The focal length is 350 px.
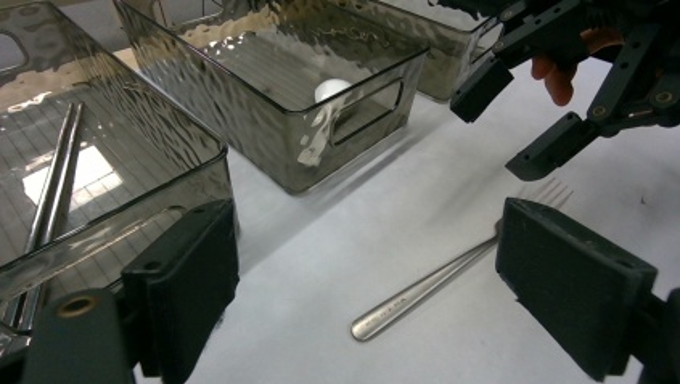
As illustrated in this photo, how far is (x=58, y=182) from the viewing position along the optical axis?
10.02 inches

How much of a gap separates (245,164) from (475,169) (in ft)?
0.646

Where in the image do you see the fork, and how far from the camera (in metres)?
(426, 285), 0.224 metres

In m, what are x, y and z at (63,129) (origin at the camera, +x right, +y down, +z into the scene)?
(-0.231, -0.052, 0.290)

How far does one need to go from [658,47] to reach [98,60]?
35.6cm

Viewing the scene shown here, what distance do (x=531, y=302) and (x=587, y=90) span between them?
1.440ft

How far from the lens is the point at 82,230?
0.477ft

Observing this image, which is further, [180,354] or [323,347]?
[323,347]

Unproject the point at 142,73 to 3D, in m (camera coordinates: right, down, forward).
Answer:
(-0.209, -0.126, 0.368)

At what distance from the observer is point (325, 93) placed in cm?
33.1

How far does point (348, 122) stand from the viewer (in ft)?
1.084

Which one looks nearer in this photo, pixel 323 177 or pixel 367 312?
pixel 367 312

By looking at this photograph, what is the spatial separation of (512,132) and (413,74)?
0.129m

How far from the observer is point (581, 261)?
66 mm

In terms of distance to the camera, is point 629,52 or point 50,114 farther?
point 50,114

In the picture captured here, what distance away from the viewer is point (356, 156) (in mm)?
301

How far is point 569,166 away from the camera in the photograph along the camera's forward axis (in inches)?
12.52

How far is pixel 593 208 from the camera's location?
28.3 cm
